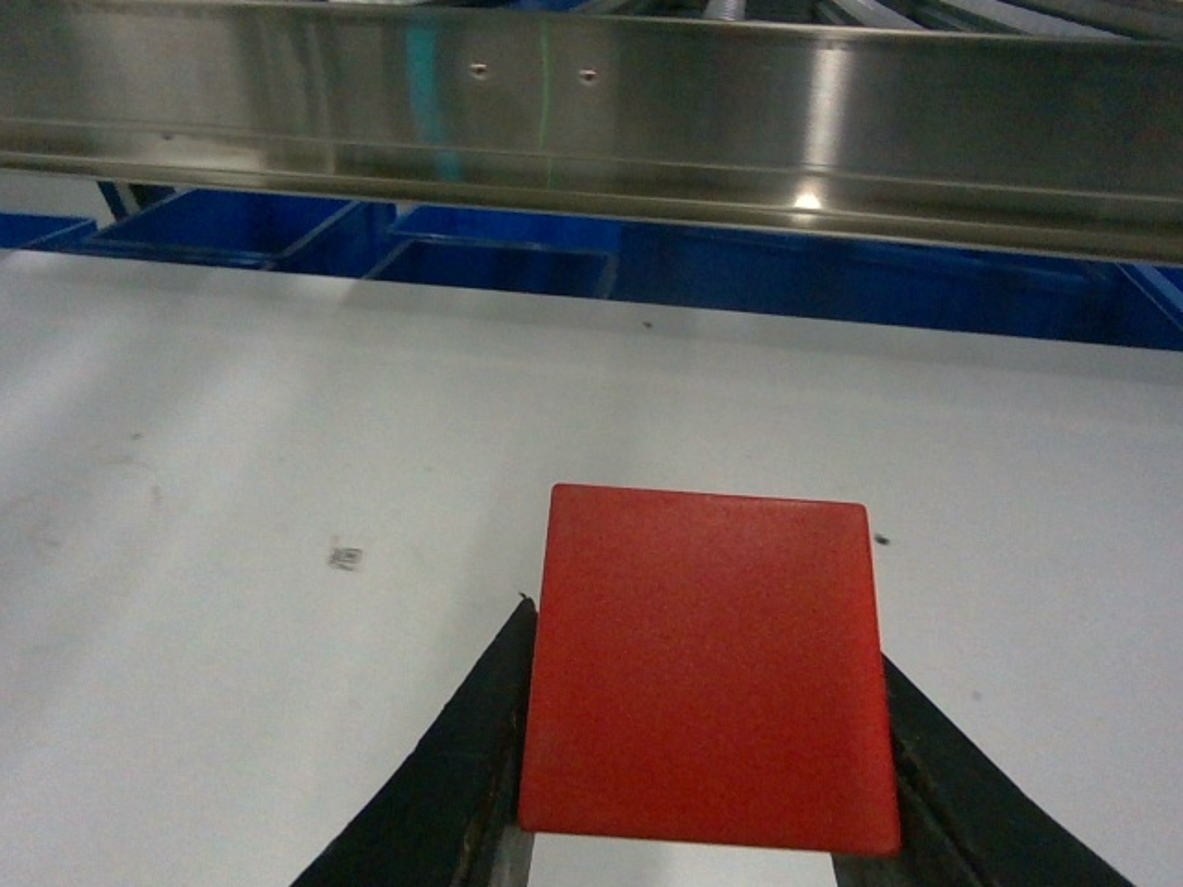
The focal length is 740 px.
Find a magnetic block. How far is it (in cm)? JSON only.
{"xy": [708, 701], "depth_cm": 7.3}
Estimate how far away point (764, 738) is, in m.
0.072
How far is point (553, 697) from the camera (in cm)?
7.5
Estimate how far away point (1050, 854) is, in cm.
6.3
